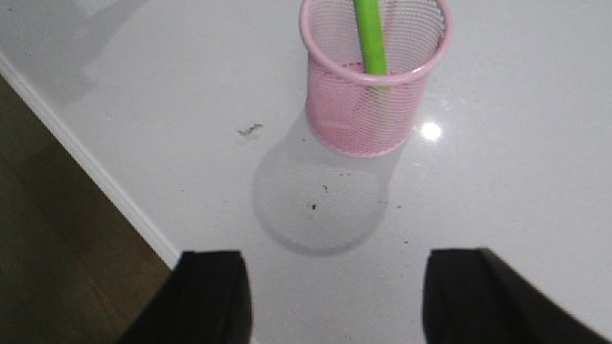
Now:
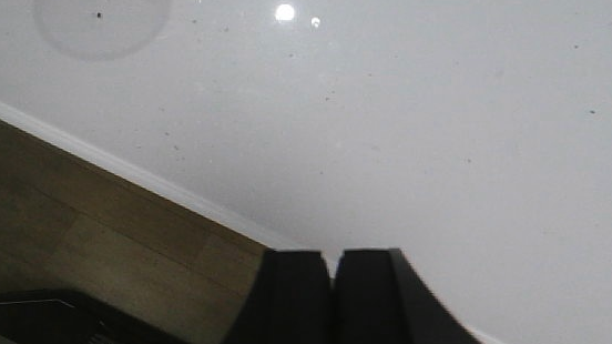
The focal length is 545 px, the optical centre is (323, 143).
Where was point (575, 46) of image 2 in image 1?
out of view
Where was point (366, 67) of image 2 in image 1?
out of view
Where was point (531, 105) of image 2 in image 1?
out of view
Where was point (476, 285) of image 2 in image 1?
out of view
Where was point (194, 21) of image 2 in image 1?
[405, 241]
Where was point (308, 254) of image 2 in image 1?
on the gripper
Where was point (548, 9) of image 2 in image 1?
out of view
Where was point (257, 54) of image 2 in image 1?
hidden
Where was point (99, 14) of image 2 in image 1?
[314, 206]
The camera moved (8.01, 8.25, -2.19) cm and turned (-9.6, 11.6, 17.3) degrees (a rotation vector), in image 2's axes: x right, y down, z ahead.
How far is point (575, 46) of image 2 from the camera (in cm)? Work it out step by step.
In image 1: out of view, so can't triangulate
Estimated depth ≈ 40.8 cm
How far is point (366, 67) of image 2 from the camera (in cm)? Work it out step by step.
In image 1: out of view, so can't triangulate
Estimated depth ≈ 38.7 cm
